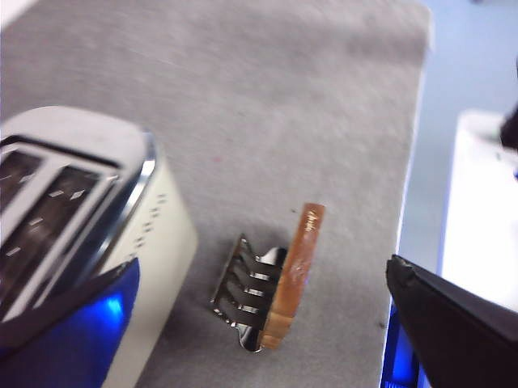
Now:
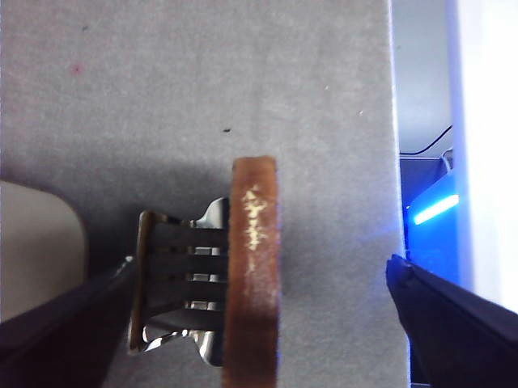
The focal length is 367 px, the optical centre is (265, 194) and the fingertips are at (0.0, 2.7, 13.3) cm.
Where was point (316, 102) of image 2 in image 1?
[351, 209]
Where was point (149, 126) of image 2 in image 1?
[248, 198]
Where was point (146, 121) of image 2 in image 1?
[248, 195]
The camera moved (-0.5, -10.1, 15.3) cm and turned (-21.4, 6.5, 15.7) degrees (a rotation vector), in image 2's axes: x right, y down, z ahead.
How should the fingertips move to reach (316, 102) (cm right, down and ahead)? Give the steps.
Same point in image 1: (351, 209)
Lens distortion: small
Without the rotation = (351, 209) rotated by (21.4, -6.5, -15.7) degrees = (294, 50)
Parallax in y = 50 - 102 = -52 px
Pixels from centre = 50 - 194 = -144 px
Depth = (focal length * move down - pixels from centre * move ahead) / parallax = (367 * (-10.1) - (-144) * 15.3) / (-52) = (-3706.7 - (-2203.2)) / (-52) = -1503.5 / (-52) = 28.9 cm
Right of the camera = (x - centre x) * depth / focal length = (316 - 265) * 28.9 / 367 = 4.0 cm
Down from the camera = (y - centre y) * depth / focal length = (102 - 194) * 28.9 / 367 = -7.2 cm
From the fingertips = (right, down, depth) - fingertips = (4.0, -7.2, 28.9) - (0.0, 2.7, 13.3) = (4.0, -9.9, 15.6) cm
Between the fingers? no
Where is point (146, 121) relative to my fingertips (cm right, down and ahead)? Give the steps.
Same point in image 1: (248, 195)
Lens distortion: small
Without the rotation = (248, 195) rotated by (21.4, -6.5, -15.7) degrees = (184, 63)
Parallax in y = 63 - 121 = -58 px
Pixels from centre = 63 - 194 = -131 px
Depth = (focal length * move down - pixels from centre * move ahead) / parallax = (367 * (-10.1) - (-131) * 15.3) / (-58) = (-3706.7 - (-2004.3)) / (-58) = -1702.4 / (-58) = 29.4 cm
Right of the camera = (x - centre x) * depth / focal length = (146 - 265) * 29.4 / 367 = -9.5 cm
Down from the camera = (y - centre y) * depth / focal length = (121 - 194) * 29.4 / 367 = -5.8 cm
From the fingertips = (right, down, depth) - fingertips = (-9.5, -5.8, 29.4) - (0.0, 2.7, 13.3) = (-9.5, -8.5, 16.1) cm
Between the fingers? no
